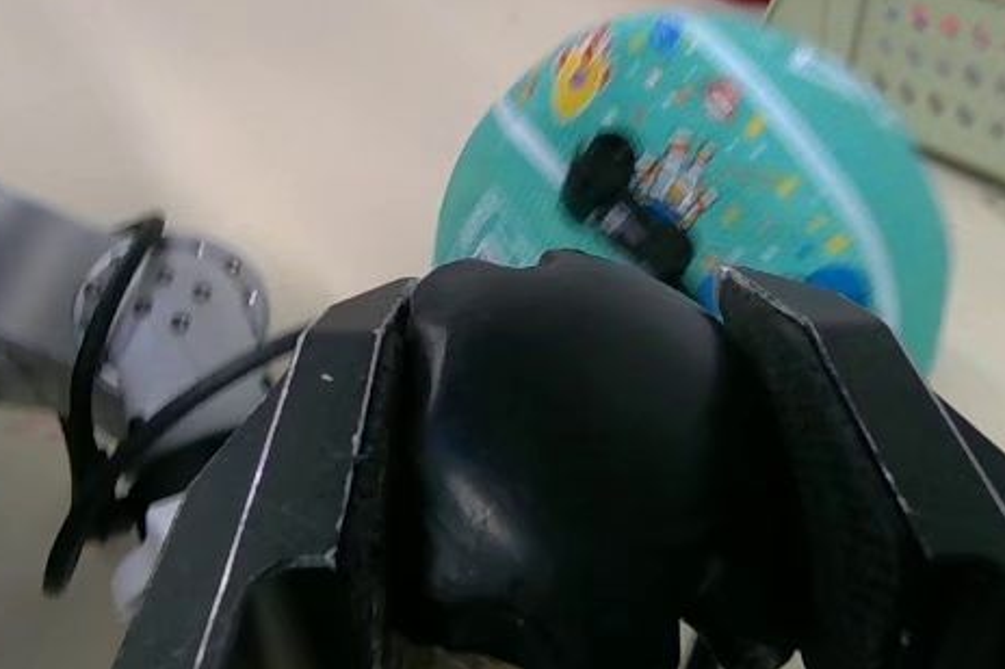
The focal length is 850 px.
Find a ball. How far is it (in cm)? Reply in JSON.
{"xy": [718, 159], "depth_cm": 23.3}
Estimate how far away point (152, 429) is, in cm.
21.7
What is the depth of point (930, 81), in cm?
51.2
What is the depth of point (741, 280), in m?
0.086
